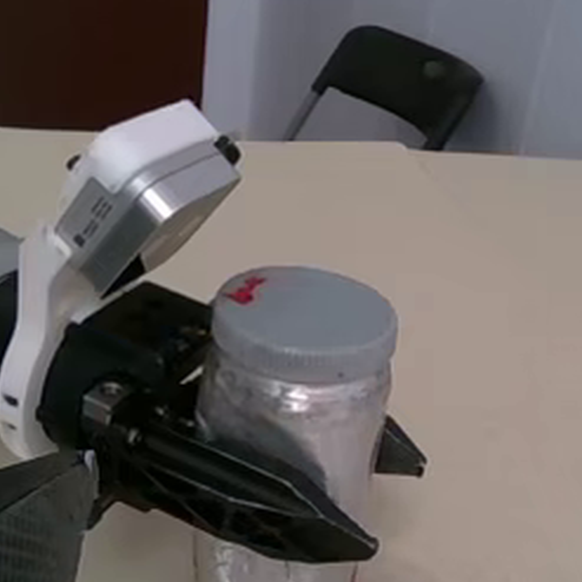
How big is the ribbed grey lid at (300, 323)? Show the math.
Physical size ≈ 4.7 cm
Edge pixels: (215, 314), (396, 335)
Size in pixels = √((396 − 215)² + (335 − 314)²) = 182 px
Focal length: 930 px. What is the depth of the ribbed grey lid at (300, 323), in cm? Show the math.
Distance = focal length × physical size / size in pixels = 930 × 4.7 / 182 = 24.0 cm
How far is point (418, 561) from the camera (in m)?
0.35
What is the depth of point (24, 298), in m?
0.26
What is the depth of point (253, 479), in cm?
25.0
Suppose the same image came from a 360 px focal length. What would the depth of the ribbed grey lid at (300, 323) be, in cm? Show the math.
Distance = focal length × physical size / size in pixels = 360 × 4.7 / 182 = 9.3 cm
